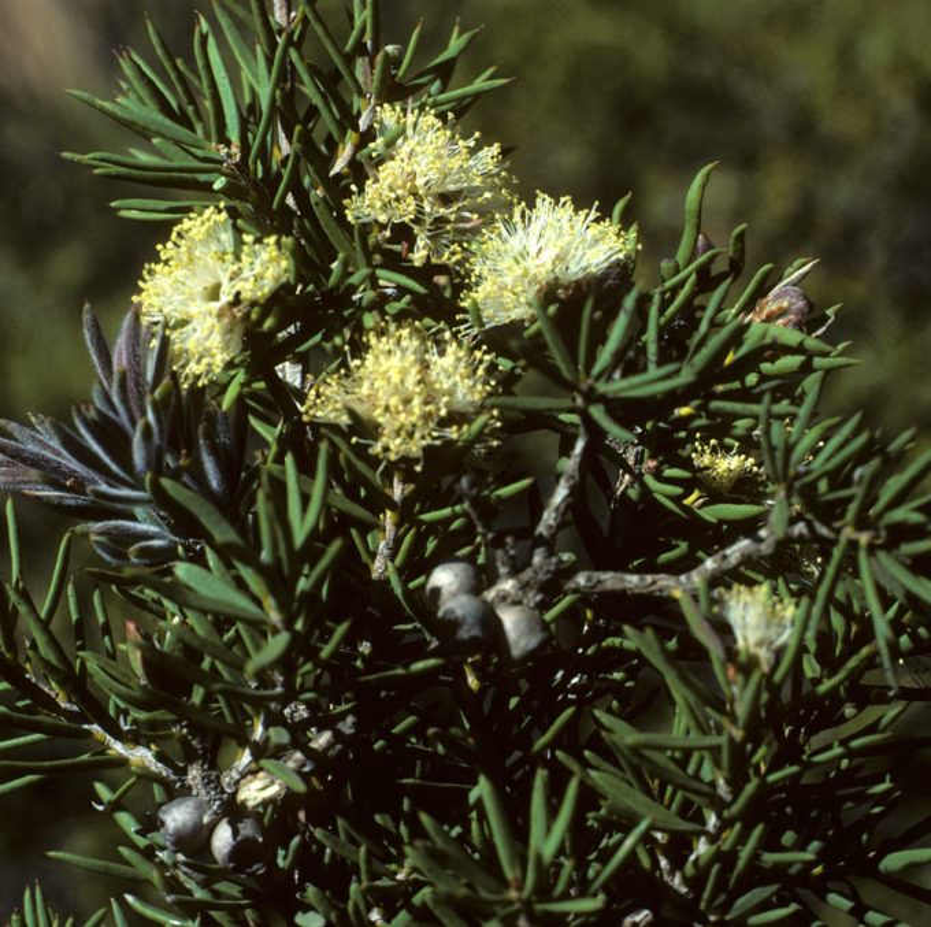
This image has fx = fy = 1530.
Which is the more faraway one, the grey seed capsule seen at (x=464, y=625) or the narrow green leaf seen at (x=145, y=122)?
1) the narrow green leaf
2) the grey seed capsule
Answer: 1
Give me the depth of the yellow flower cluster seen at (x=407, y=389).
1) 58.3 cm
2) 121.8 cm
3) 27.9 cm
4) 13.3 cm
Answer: 4
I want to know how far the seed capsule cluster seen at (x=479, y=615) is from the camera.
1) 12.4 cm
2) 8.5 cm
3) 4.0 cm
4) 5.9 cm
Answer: 1
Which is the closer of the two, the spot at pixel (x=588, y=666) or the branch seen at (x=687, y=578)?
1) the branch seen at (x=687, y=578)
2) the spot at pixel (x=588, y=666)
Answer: 1
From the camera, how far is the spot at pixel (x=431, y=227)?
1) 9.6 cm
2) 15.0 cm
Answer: 2
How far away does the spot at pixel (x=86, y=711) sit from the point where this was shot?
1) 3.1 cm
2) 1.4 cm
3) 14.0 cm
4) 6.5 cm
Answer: 3
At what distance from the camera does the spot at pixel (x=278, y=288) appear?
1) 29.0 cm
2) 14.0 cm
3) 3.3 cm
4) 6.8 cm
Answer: 2
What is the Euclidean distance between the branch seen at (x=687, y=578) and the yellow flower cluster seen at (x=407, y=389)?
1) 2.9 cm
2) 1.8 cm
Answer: 1
